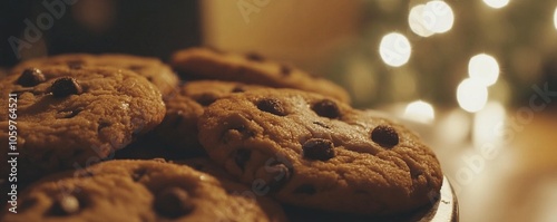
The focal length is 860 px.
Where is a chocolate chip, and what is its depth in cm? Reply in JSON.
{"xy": [173, 203], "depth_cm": 24.3}
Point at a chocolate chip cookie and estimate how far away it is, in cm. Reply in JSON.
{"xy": [319, 152], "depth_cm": 26.6}
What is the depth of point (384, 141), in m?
0.28
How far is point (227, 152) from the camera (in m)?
0.27
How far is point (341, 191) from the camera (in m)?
0.26
